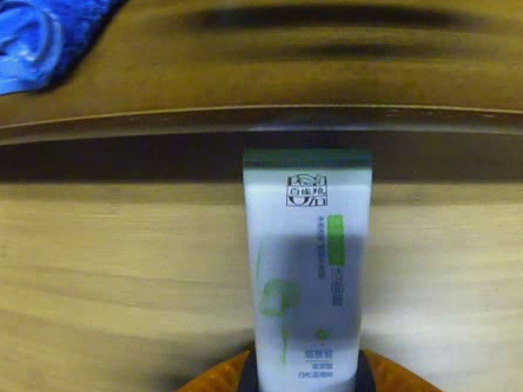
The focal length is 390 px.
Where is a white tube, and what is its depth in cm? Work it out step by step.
Pixel: (306, 277)
Edge pixels: (253, 311), (361, 311)
Size in pixels = 361 - 253 = 108 px
Actual size ≈ 3.2 cm
Depth = focal length · actual size / size in pixels = 390 · 3.2 / 108 = 11.6 cm
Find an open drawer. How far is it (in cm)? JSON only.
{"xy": [112, 290], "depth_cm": 20.0}
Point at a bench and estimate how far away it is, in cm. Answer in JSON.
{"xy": [372, 53], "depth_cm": 9.4}
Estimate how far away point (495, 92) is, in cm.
8.8
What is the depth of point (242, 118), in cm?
9.1
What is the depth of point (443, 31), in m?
0.097
